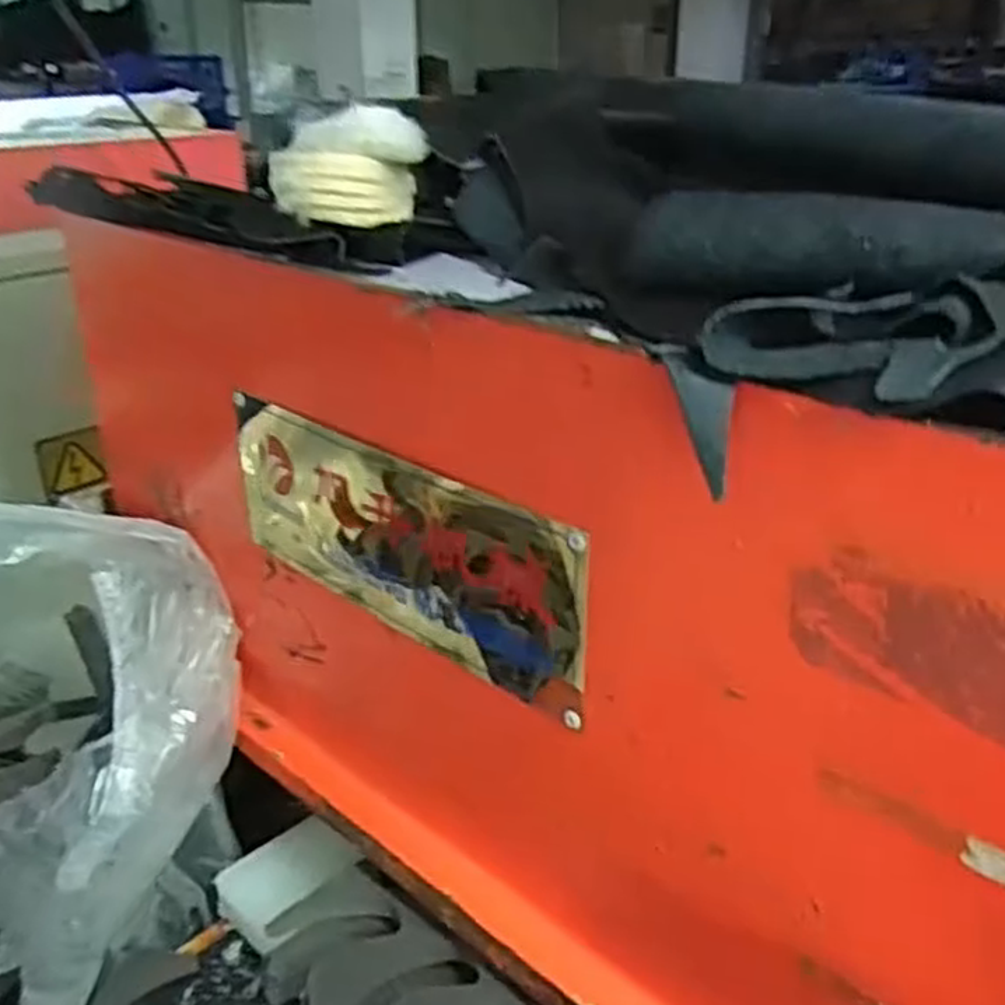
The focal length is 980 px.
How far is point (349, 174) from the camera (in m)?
0.531
